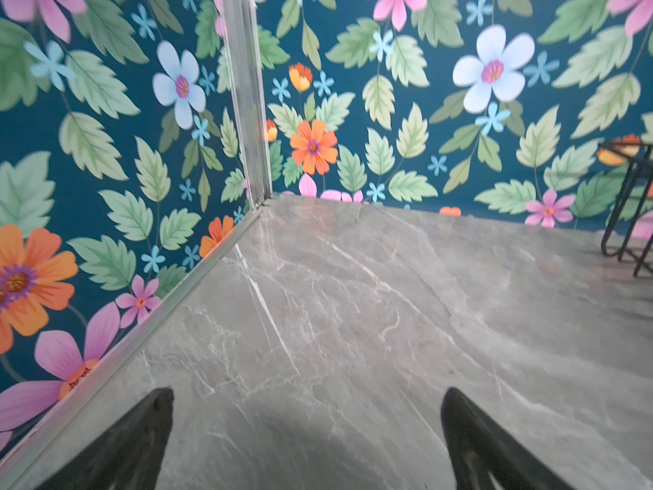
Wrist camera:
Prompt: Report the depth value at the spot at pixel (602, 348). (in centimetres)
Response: 25.4

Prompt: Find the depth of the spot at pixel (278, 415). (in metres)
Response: 0.199

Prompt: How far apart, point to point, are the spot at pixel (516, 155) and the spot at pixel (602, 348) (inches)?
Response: 10.3

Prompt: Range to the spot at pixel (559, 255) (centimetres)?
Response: 36.0

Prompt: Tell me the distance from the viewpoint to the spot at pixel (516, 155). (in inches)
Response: 16.4

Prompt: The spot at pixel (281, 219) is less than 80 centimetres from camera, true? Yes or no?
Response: yes

